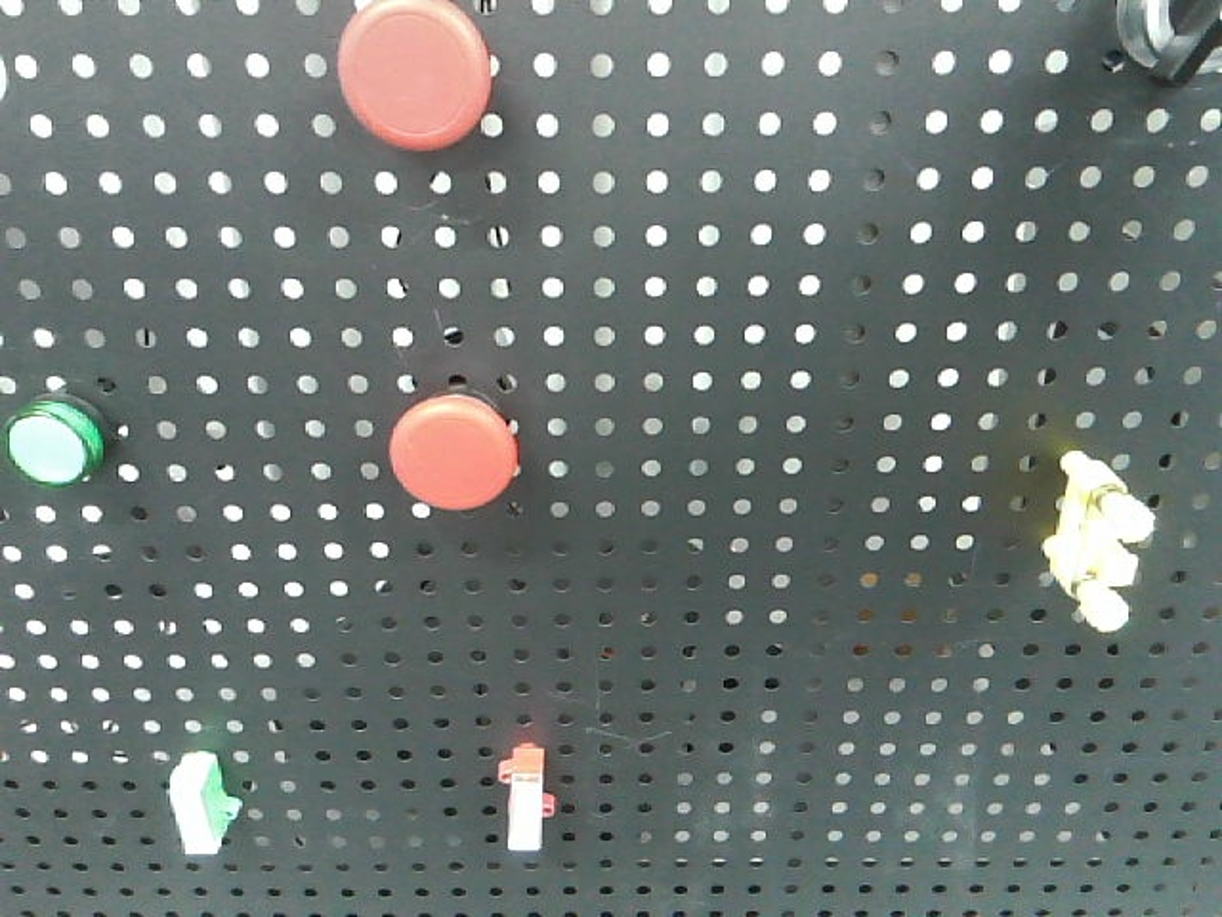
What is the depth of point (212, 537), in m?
0.327
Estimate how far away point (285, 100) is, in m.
0.265
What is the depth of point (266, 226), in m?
0.280
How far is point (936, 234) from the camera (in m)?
0.283
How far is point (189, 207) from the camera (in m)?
0.277
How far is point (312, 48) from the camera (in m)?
0.258
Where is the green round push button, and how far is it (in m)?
(48, 442), 0.294 m
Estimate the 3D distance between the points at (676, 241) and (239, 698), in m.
0.238
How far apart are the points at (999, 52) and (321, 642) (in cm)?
29.3
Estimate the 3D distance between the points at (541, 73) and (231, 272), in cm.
11.0
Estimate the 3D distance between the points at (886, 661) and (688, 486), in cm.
11.0
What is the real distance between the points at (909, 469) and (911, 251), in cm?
7.5
